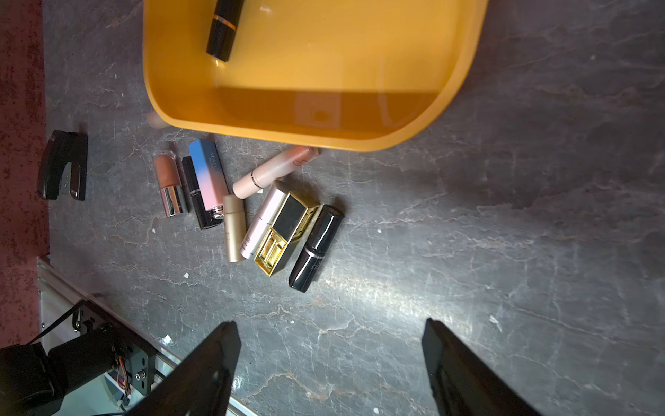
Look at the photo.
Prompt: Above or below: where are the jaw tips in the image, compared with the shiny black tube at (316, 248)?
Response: Below.

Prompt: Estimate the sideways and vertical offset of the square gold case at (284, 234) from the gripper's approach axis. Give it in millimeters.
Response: left by 40, then down by 26

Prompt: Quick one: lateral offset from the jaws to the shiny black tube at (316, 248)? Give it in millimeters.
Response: left by 11

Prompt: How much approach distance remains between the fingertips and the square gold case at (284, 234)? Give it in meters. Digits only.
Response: 0.109

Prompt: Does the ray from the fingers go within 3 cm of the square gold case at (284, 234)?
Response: No.

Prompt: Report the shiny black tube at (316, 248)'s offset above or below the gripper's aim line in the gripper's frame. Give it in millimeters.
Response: down by 32

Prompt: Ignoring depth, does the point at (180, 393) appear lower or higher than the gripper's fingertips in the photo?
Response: Lower.

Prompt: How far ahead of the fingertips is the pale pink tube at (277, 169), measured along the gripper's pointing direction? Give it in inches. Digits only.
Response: 5.5

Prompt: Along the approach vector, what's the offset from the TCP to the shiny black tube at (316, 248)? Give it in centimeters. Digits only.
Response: 9.9

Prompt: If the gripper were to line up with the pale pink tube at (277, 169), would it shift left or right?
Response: left

